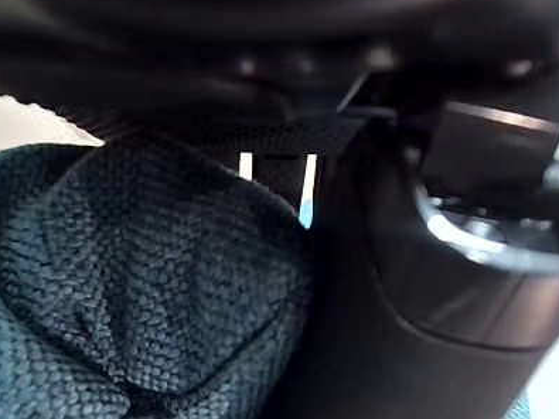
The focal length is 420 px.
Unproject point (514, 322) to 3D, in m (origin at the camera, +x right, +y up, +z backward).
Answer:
(0.025, -0.012, -0.046)

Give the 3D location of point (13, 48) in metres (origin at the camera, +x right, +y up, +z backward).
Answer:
(-0.030, 0.018, -0.048)

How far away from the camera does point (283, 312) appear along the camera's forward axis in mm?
51

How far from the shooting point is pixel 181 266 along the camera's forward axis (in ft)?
0.17

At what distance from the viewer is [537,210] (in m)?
0.06

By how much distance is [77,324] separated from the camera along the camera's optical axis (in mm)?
49

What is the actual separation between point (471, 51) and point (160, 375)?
5.2 cm

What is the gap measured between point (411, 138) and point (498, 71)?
0.036ft

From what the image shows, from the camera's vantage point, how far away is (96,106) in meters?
0.06

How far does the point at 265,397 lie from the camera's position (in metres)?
0.06

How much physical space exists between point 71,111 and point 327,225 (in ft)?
0.13

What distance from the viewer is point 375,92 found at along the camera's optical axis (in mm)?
56

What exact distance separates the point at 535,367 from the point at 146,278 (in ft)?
0.16

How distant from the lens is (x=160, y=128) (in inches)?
2.43

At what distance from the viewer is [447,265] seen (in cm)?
4.5

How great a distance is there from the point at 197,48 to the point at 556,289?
46mm

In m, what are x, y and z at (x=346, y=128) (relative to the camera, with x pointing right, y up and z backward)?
(0.009, 0.011, -0.064)
